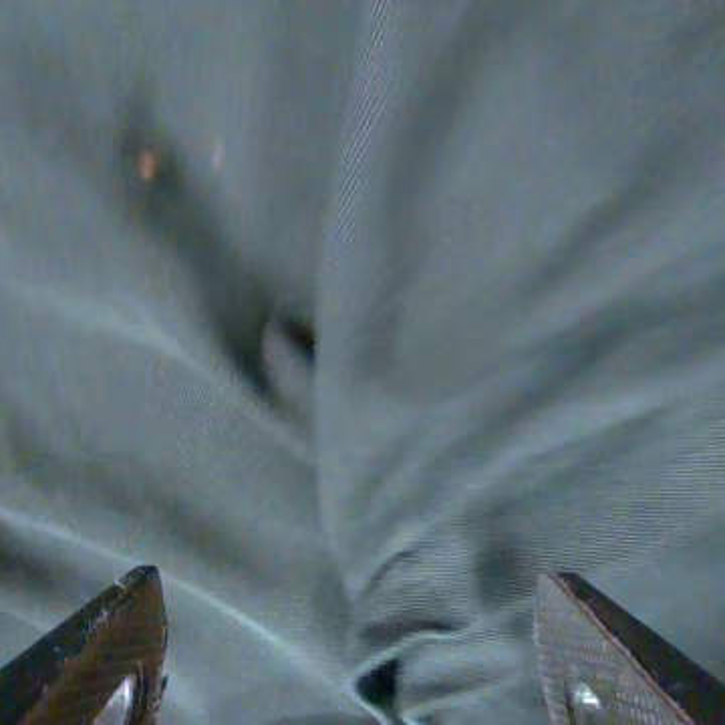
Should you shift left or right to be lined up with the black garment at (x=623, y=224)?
Right
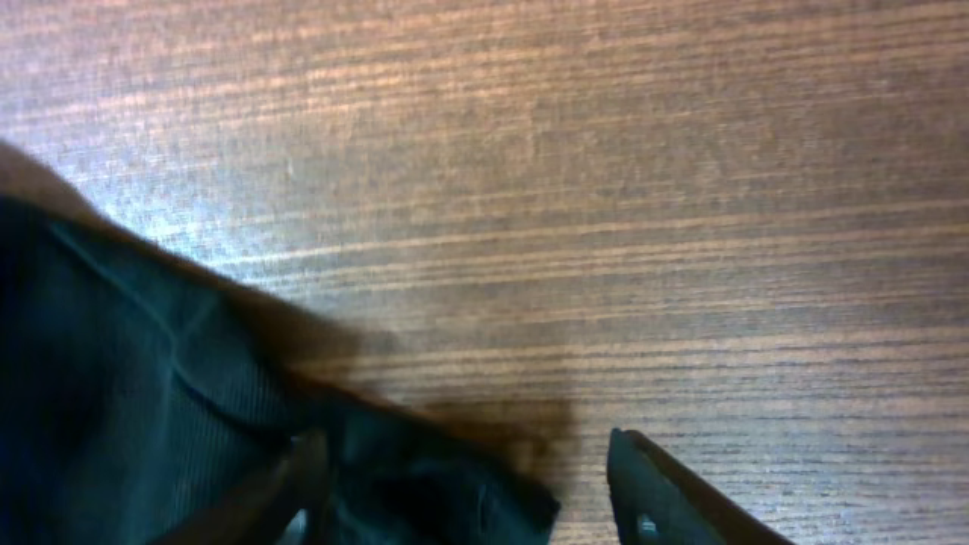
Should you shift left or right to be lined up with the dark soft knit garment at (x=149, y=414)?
Left
